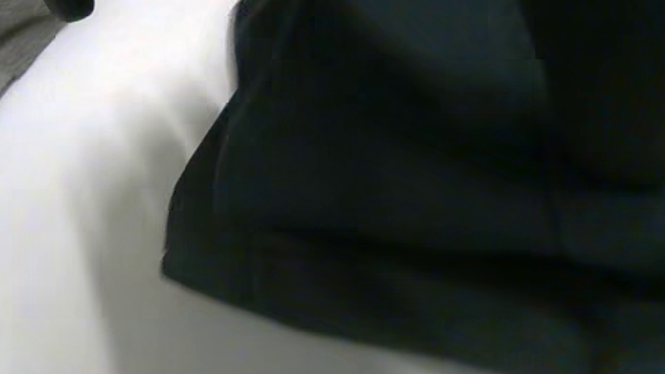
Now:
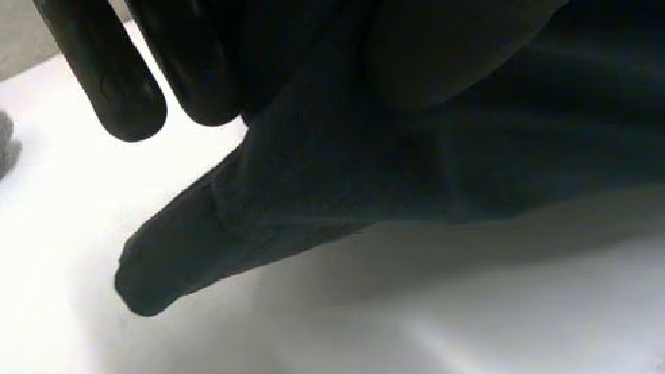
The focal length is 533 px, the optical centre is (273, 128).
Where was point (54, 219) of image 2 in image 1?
[120, 66]
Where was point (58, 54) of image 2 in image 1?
out of view
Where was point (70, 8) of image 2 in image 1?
moved
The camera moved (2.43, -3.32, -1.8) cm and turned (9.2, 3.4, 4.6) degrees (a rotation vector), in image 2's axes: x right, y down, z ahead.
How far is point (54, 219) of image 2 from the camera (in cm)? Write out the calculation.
In image 1: (120, 66)
Lens distortion: small
Corrected for the turn = (120, 66) rotated by (-9.2, -3.4, -4.6) degrees = (85, 165)
Parallax in y = 165 - 219 = -54 px
Pixels from centre = 165 - 128 = 37 px
Depth = (focal length * move down - pixels from centre * move ahead) / parallax = (533 * (-3.32) - 37 * (-1.8)) / (-54) = (-1769.56 - (-66.6)) / (-54) = -1702.96 / (-54) = 31.5 cm
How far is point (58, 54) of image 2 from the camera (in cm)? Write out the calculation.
In image 1: out of view, so can't triangulate
Depth ~ 66.1 cm
